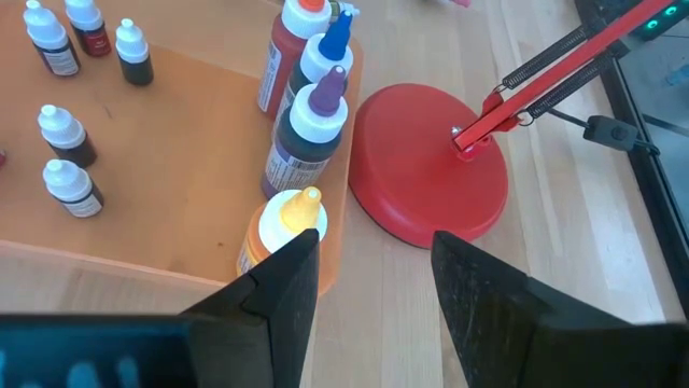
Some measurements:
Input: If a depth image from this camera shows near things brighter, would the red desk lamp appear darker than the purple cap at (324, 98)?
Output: yes
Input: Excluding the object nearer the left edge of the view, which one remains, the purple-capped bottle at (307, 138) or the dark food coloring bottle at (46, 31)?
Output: the purple-capped bottle
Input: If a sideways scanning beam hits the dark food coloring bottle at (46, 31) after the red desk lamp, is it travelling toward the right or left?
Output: left
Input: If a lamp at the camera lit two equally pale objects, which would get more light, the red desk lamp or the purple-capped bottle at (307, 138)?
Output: the purple-capped bottle
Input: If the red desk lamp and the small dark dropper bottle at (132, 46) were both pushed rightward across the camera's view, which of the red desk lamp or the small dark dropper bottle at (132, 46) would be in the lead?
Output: the red desk lamp
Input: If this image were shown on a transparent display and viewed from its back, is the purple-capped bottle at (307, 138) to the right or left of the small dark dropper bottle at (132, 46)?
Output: left
